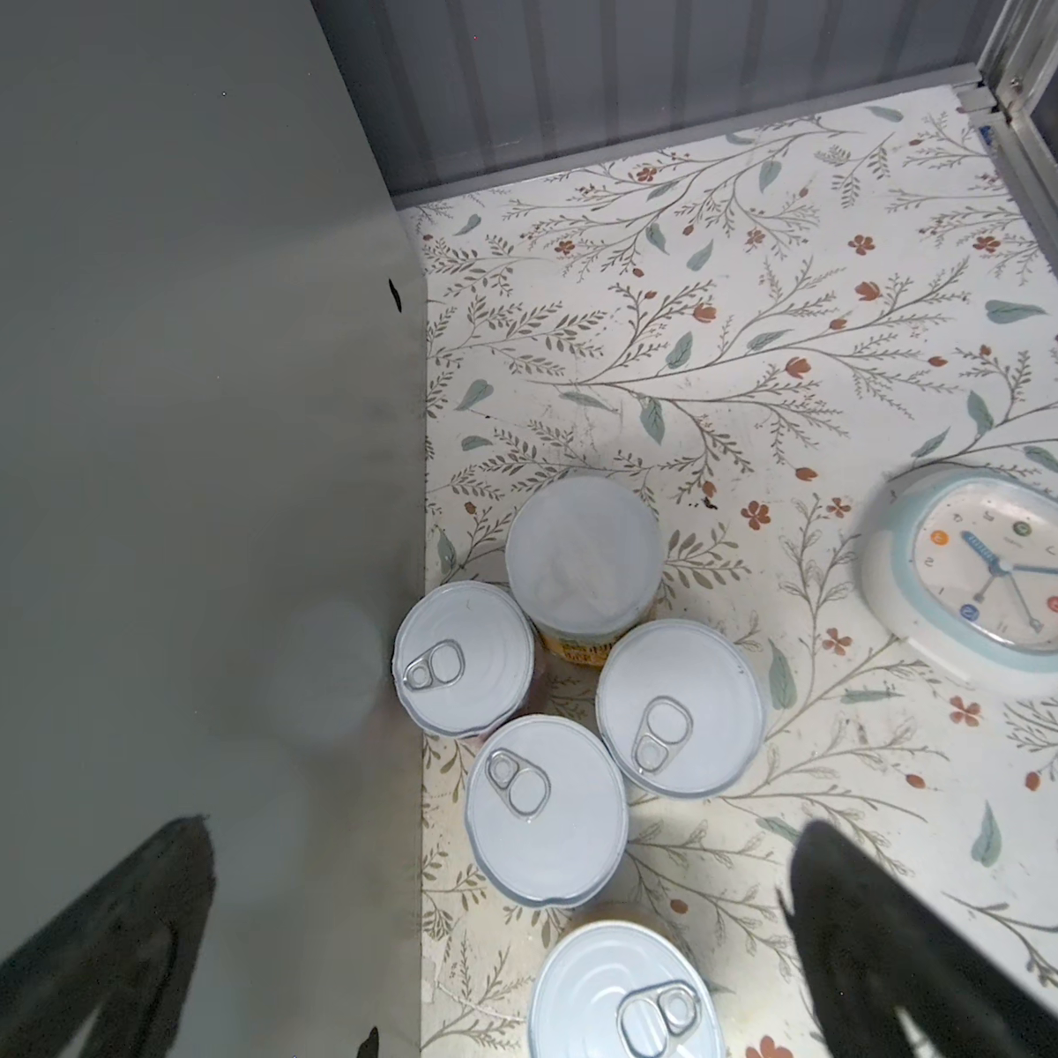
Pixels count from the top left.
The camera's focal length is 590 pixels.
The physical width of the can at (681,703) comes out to 7.3 cm.
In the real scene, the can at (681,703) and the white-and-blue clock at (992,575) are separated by 17.1 cm, point to point.
